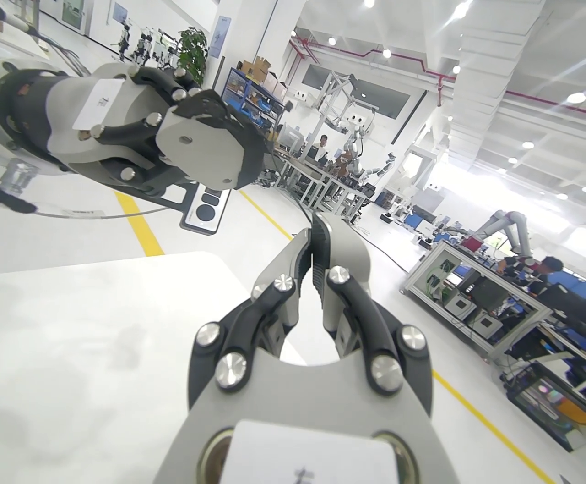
direct distance pixel <100, 233>–pixel <308, 294> (centimetres):
154
pixel <374, 37> z distance from camera (centimetres):
526
nearer item, pixel <135, 261> vs pixel <100, 233>:
pixel <135, 261>
sensor-to-pixel <308, 294> distance (centimetres):
188
